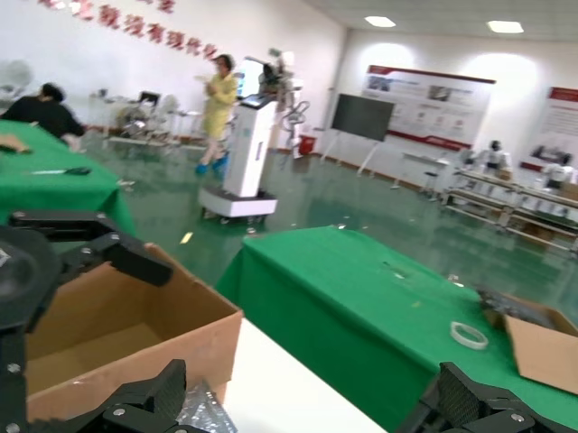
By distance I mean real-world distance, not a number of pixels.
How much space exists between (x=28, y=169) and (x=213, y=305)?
1.226 m

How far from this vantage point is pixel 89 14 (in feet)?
15.175

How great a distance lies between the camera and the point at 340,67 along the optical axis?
310.63 inches

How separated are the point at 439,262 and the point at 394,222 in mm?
1231

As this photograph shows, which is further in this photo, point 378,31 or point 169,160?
point 378,31

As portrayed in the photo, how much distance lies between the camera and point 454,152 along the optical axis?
6686 millimetres

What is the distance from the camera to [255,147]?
3174mm

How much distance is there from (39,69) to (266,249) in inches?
195.39

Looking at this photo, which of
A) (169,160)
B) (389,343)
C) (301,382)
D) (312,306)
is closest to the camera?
(301,382)

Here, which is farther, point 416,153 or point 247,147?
point 416,153

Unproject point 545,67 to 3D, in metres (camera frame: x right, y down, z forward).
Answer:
(4.186, -2.492, 5.741)

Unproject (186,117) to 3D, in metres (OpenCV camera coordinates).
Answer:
(-1.706, -1.654, 5.770)

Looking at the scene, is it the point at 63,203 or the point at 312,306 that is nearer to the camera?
the point at 312,306

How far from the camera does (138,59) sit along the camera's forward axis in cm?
517.1

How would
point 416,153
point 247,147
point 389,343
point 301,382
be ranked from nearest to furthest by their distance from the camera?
point 301,382
point 389,343
point 247,147
point 416,153

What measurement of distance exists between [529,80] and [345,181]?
349.5 centimetres

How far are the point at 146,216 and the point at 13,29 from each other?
3.300 metres

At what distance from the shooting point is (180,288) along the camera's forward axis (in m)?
0.577

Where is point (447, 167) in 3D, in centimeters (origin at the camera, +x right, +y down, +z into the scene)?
(299.5, -98.6, 674.2)

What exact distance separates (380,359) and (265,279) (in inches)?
16.84

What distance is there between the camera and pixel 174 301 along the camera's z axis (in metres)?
0.588

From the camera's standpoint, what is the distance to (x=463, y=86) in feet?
21.275

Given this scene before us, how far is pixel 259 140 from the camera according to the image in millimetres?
3178
